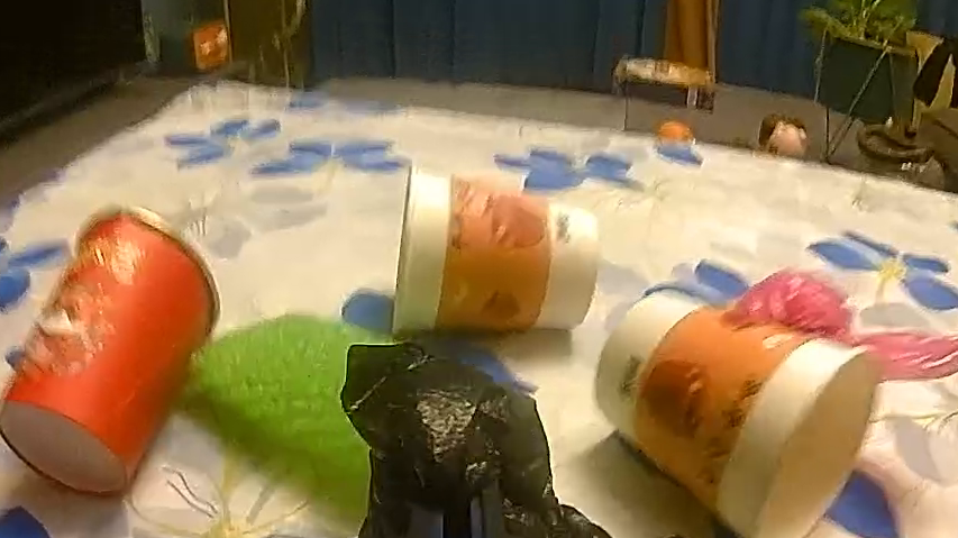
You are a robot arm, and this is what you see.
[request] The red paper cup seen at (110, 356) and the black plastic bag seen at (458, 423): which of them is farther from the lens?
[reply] The red paper cup
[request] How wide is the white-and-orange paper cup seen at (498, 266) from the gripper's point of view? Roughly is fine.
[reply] 8cm
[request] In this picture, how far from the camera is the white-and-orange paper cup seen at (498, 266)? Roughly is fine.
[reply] 28cm
